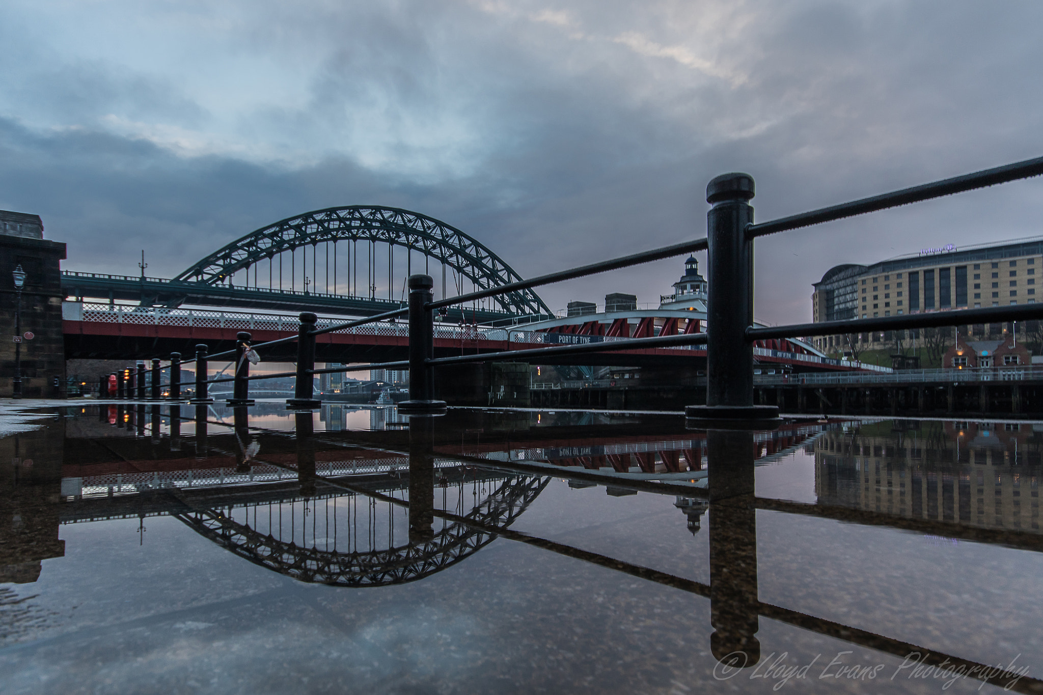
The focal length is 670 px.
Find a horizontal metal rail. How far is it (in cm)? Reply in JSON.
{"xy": [576, 272], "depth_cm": 444.7}
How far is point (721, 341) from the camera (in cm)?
394.9
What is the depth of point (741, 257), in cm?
396.2
